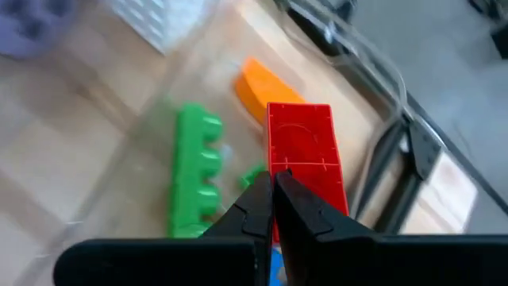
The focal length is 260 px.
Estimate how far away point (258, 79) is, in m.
0.26
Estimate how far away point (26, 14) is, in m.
0.22
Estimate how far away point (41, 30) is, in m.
0.22
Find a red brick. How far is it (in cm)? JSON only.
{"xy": [305, 162], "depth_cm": 12.4}
